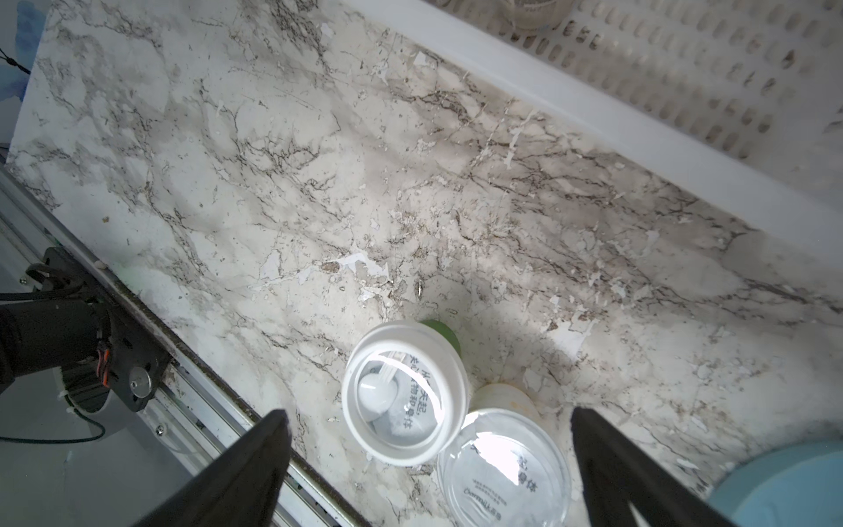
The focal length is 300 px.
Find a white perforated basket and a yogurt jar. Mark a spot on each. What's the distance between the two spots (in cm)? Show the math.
White perforated basket: at (707, 86), depth ≈ 17.6 cm
Yogurt jar: at (405, 381), depth ≈ 15.6 cm
Offset in the image plane ≈ 23.7 cm
Depth offset = 17.6 − 15.6 = 2.0 cm
Straight-line distance = √(offset in the image plane² + depth offset²) = √(23.7² + 2.0²) = 23.8 cm
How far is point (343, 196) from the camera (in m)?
0.246
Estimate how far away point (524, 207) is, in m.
0.208
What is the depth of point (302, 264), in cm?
26.0
